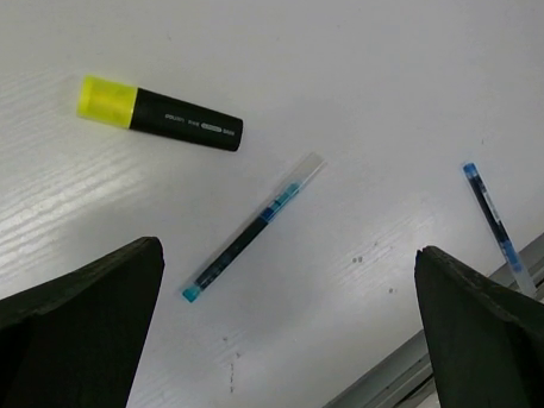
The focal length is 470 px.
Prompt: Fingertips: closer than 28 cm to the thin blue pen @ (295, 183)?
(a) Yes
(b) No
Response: (a) Yes

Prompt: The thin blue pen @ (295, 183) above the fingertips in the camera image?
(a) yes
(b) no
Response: (a) yes

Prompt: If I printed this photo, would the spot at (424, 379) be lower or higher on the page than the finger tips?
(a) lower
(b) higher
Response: (a) lower

